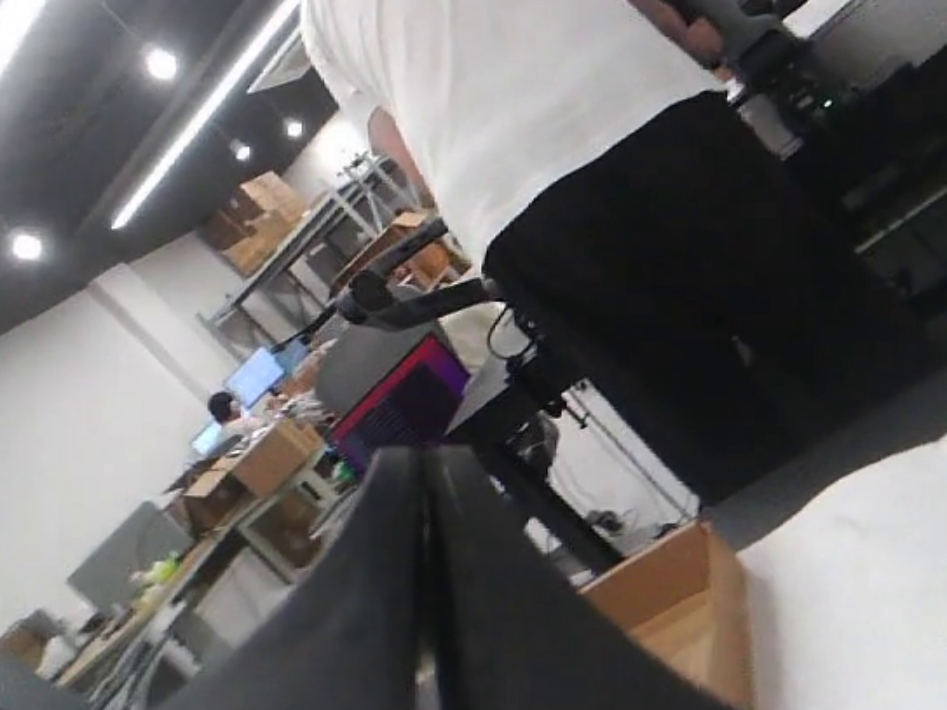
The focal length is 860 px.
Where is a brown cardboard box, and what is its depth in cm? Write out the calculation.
Pixel: (283, 452)
Edge pixels: (241, 481), (304, 426)
Size in pixels = √((304 − 241)² + (481 − 426)²) = 84 px
Actual size ≈ 35.5 cm
Depth = focal length × actual size ÷ size in pixels = 860 × 35.5 ÷ 84 = 363.5 cm
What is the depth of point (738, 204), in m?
0.905
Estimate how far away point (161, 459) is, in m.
5.493
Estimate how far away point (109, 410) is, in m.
5.527
